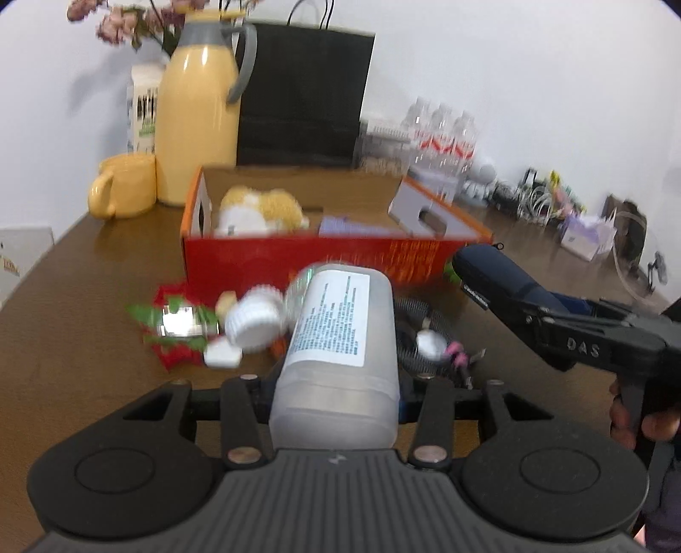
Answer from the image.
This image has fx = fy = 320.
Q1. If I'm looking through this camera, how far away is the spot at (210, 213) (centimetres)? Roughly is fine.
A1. 42 centimetres

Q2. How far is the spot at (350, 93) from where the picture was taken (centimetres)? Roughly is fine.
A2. 52 centimetres

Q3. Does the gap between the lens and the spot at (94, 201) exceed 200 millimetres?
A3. yes

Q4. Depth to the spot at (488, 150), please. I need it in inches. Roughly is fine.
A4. 29 inches

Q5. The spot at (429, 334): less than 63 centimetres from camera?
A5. yes

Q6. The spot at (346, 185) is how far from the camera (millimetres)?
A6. 480 millimetres

